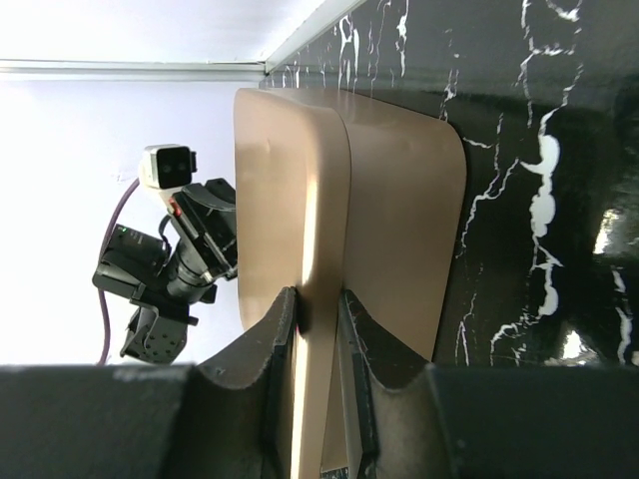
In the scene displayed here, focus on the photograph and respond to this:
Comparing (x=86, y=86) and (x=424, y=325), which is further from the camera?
(x=86, y=86)

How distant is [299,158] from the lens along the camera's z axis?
130 millimetres

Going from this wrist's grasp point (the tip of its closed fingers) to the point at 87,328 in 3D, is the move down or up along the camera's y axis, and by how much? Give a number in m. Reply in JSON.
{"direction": "down", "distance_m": 0.164}

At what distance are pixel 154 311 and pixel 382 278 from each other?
37.4cm

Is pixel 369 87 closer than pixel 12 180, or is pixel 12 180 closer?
pixel 369 87

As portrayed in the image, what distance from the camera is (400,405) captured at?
1.77 inches

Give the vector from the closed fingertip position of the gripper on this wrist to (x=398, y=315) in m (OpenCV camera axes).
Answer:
(0.032, 0.010, 0.010)

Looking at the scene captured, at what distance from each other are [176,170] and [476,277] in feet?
1.142

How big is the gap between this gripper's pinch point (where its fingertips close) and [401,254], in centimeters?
3.5

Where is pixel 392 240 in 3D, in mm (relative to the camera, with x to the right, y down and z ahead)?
(25, -1, 141)

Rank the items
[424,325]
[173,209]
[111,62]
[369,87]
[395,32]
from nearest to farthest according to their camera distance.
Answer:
[424,325], [395,32], [369,87], [173,209], [111,62]

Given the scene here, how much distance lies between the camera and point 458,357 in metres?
0.162

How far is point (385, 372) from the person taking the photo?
7.0 centimetres

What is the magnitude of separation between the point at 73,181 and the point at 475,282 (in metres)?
0.809

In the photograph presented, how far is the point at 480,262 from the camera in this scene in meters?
0.142

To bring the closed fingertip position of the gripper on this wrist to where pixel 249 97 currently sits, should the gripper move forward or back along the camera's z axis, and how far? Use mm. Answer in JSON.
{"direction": "forward", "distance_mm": 71}

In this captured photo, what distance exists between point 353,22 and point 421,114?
111 mm

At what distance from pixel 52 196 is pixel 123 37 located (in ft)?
1.260

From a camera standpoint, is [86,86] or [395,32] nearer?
[395,32]

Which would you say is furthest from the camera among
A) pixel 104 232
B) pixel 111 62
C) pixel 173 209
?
pixel 104 232

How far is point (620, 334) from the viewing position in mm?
93

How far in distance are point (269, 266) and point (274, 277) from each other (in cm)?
1.2

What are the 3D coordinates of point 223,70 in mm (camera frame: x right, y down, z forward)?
(-189, -327, 732)

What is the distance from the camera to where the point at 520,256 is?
0.123 meters

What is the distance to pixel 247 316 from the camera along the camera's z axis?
29.7 centimetres

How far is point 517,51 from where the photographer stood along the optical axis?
116 millimetres

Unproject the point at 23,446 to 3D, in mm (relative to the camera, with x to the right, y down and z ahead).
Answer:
(-23, 16, 30)
